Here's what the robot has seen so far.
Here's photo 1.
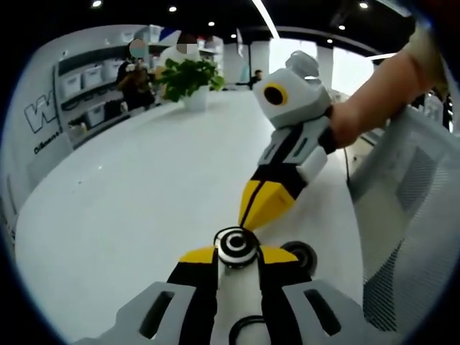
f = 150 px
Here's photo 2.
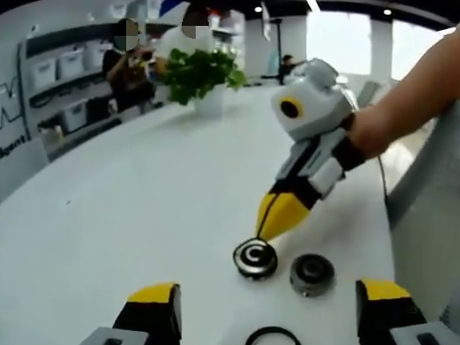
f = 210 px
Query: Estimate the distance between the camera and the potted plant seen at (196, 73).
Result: That's 733 mm.
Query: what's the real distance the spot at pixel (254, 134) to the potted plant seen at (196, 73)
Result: ~369 mm
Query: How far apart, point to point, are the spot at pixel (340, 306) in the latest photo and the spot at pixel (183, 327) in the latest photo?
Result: 144 mm or so.
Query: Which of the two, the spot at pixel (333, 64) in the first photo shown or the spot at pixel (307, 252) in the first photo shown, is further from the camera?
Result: The spot at pixel (333, 64) in the first photo shown sits farther back.
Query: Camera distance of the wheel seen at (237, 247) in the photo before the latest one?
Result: 124 mm or so.
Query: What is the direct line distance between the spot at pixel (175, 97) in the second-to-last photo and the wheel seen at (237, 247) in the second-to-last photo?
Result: ~749 mm
